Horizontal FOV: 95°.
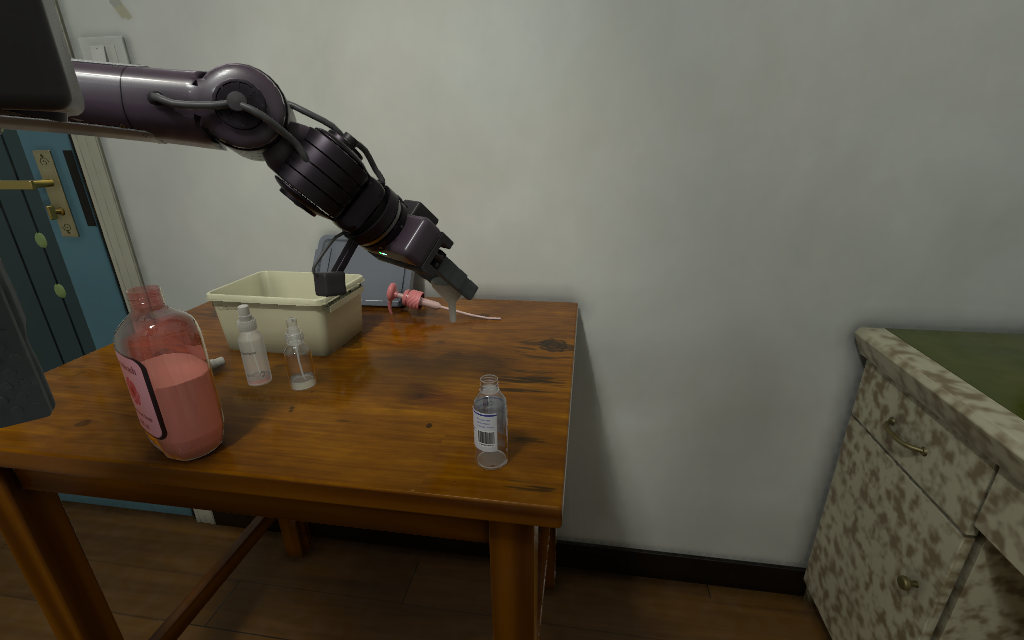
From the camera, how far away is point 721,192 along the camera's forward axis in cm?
88.2

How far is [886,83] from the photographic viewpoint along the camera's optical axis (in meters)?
0.783

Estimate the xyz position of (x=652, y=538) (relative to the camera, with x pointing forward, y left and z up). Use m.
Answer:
(1.198, -0.356, -0.554)

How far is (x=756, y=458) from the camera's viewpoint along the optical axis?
107.0 centimetres

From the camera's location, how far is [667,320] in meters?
0.986

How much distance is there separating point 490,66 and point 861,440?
1015 millimetres

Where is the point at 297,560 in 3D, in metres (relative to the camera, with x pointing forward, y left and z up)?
(1.296, 0.588, -0.660)

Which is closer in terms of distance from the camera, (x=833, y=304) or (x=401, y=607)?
(x=833, y=304)

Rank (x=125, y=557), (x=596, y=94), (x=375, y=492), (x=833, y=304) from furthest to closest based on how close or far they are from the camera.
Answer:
(x=125, y=557), (x=833, y=304), (x=596, y=94), (x=375, y=492)

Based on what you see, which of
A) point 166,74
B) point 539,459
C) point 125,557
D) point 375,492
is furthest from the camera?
point 125,557

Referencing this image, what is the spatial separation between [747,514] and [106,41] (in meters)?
1.725

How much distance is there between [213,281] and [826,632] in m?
1.652

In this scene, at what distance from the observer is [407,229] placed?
1.621ft

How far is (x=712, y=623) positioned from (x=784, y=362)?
0.649 m

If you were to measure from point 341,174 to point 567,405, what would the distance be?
382mm

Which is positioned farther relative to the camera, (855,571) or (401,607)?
(401,607)

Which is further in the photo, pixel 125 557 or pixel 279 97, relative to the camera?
pixel 125 557

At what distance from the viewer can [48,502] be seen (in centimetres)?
66.4

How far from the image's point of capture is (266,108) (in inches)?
15.60

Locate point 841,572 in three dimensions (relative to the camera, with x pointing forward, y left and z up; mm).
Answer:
(982, -685, -525)

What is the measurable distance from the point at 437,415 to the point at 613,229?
541 millimetres

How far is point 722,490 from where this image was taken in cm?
111.5

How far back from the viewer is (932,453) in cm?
74.6
